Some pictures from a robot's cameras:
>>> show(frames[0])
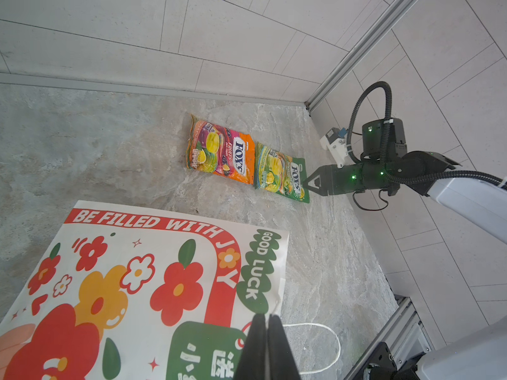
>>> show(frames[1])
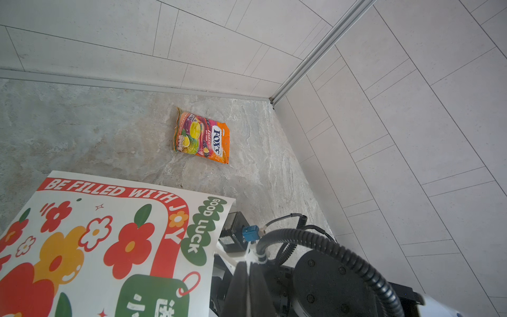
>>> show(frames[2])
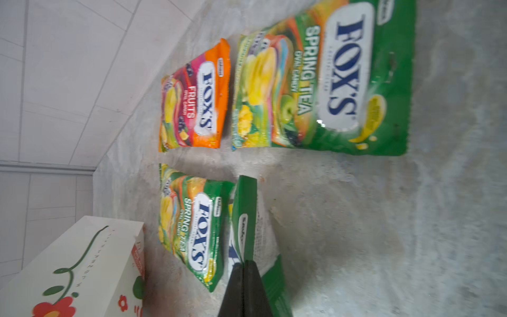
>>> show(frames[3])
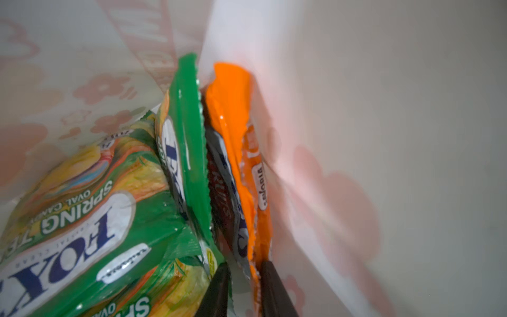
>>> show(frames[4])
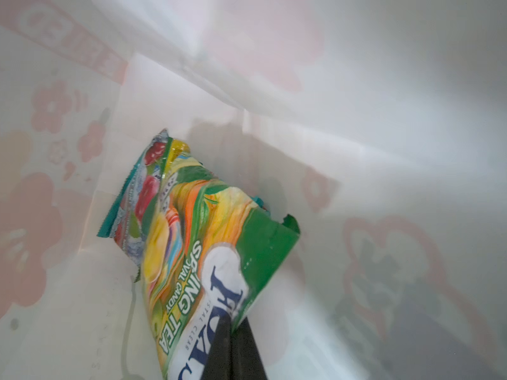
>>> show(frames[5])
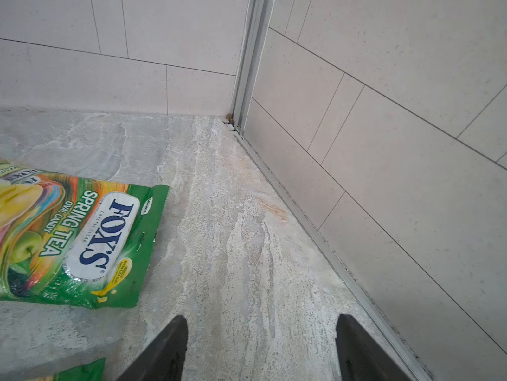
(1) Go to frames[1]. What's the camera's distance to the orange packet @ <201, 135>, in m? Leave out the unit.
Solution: 0.501
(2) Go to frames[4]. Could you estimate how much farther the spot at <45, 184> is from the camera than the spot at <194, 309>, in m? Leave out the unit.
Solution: 0.050
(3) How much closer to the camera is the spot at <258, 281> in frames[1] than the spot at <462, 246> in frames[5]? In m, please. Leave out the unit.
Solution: 0.119
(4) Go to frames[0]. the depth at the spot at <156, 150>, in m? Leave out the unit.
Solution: 0.452
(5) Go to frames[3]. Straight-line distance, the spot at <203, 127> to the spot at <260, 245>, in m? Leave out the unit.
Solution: 0.061
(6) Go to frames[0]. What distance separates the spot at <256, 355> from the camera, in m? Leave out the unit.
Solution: 0.063
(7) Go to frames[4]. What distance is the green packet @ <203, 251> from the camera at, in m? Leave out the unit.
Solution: 0.108
